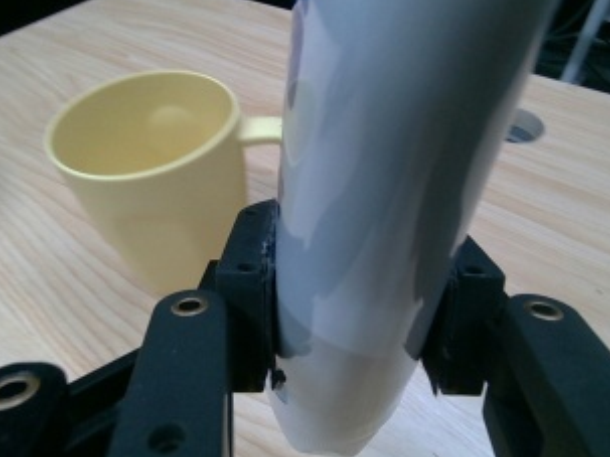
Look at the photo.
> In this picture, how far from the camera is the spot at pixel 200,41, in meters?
0.472 m.
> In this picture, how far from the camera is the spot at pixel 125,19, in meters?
0.523 m.
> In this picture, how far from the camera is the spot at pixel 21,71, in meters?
0.447 m.
